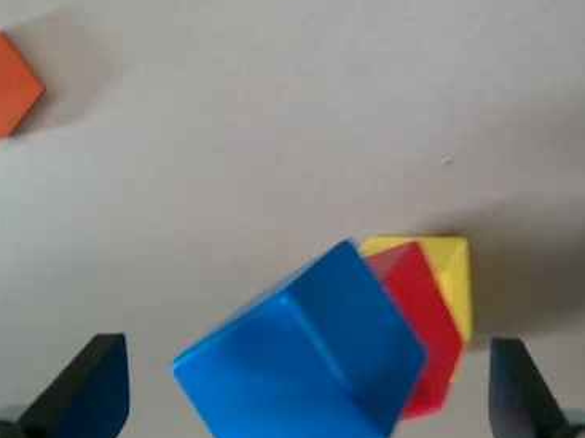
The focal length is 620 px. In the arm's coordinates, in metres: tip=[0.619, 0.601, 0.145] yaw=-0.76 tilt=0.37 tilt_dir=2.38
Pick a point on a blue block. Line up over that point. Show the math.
Blue block: pixel (300, 383)
Where the gripper would land: (315, 354)
Gap right in the picture ≈ 0.002 m
Gap up in the picture ≈ -0.001 m
Picture right, in the arm's axes = (cos(yaw), sin(yaw)) = (cos(-0.76), sin(-0.76)) = (0.725, -0.689)
Picture up, in the arm's axes = (-sin(yaw), cos(yaw)) = (0.689, 0.725)
Move = gap right × picture right + gap up × picture up = 0.002 × (0.725, -0.689) + (-0.001) × (0.689, 0.725) = (0.001, -0.002) m
Goal = tip + move = (0.619, 0.601) + (0.001, -0.002) = (0.620, 0.599) m
Distance to move = √(0.001² + (-0.002)²) = 0.002 m
Already lined up (within 0.02 m)? 0.002 < 0.02, so yes
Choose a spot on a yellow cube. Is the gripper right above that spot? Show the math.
Yellow cube: pixel (445, 254)
Where the gripper would land: (315, 354)
Gap right in the picture ≈ 0.008 m
Gap up in the picture ≈ -0.009 m (measured in the arm's xy plane; from this camera angle, the point appears above the landing spot)
Picture right, in the arm's axes = (cos(yaw), sin(yaw)) = (cos(-0.76), sin(-0.76)) = (0.725, -0.689)
Picture up, in the arm's axes = (-sin(yaw), cos(yaw)) = (0.689, 0.725)
Move = gap right × picture right + gap up × picture up = 0.008 × (0.725, -0.689) + (-0.009) × (0.689, 0.725) = (0.000, -0.012) m
Goal = tip + move = (0.619, 0.601) + (0.000, -0.012) = (0.619, 0.589) m
Distance to move = √(0.000² + (-0.012)²) = 0.012 m
Lined up (within 0.02 m)? 0.012 < 0.02, so yes
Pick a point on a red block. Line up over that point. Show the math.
Red block: pixel (404, 271)
Where the gripper would land: (315, 354)
Gap right in the picture ≈ 0.006 m
Gap up in the picture ≈ 0.003 m
Picture right, in the arm's axes = (cos(yaw), sin(yaw)) = (cos(-0.76), sin(-0.76)) = (0.725, -0.689)
Picture up, in the arm's axes = (-sin(yaw), cos(yaw)) = (0.689, 0.725)
Move = gap right × picture right + gap up × picture up = 0.006 × (0.725, -0.689) + 0.003 × (0.689, 0.725) = (0.006, -0.002) m
Goal = tip + move = (0.619, 0.601) + (0.006, -0.002) = (0.625, 0.599) m
Distance to move = √(0.006² + (-0.002)²) = 0.006 m
Already lined up (within 0.02 m)? 0.006 < 0.02, so yes
